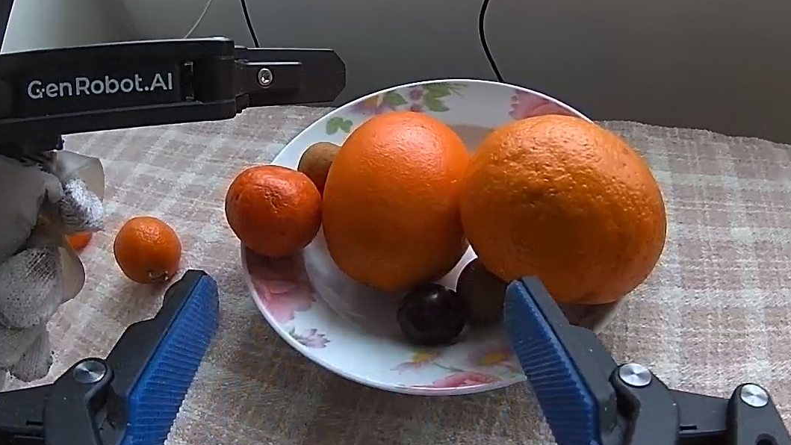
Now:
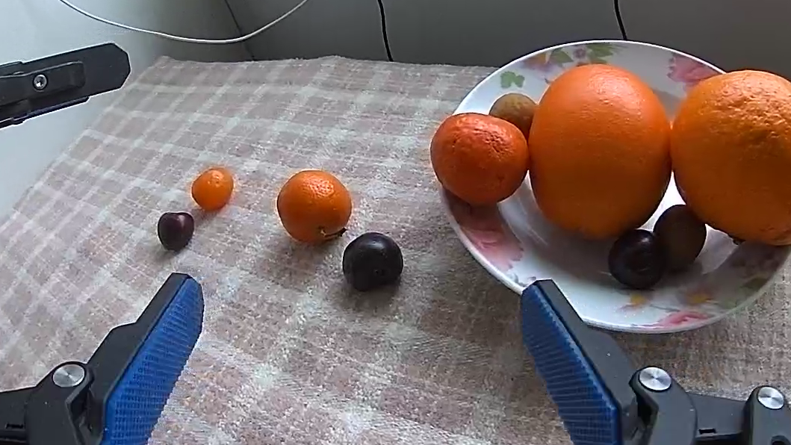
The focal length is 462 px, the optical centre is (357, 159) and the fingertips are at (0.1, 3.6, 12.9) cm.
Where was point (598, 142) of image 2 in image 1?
[373, 198]
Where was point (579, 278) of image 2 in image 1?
[365, 331]
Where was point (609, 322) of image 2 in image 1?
[377, 380]
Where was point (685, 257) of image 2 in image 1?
[489, 312]
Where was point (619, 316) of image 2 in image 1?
[392, 374]
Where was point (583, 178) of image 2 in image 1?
[362, 233]
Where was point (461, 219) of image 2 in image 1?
[253, 269]
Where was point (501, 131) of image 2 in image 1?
[286, 185]
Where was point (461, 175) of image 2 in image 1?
[245, 229]
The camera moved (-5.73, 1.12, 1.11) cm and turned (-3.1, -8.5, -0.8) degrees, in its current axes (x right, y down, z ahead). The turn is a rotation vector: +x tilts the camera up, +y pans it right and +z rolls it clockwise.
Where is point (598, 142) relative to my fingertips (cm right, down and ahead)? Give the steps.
In image 1: (373, 198)
Lens distortion: too large to triangulate
Estimated depth ≈ 15.2 cm
Right of the camera ≈ 8.8 cm
Down from the camera ≈ -0.6 cm
From the fingertips = (right, down, depth) - fingertips = (8.8, -0.6, 15.2) - (0.1, 3.6, 12.9) = (8.7, -4.2, 2.3) cm
Between the fingers? no
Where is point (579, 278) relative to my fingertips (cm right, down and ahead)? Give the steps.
In image 1: (365, 331)
Lens distortion: too large to triangulate
Estimated depth ≈ 15.9 cm
Right of the camera ≈ 8.6 cm
Down from the camera ≈ 4.6 cm
From the fingertips = (right, down, depth) - fingertips = (8.6, 4.6, 15.9) - (0.1, 3.6, 12.9) = (8.5, 1.0, 3.0) cm
Between the fingers? no
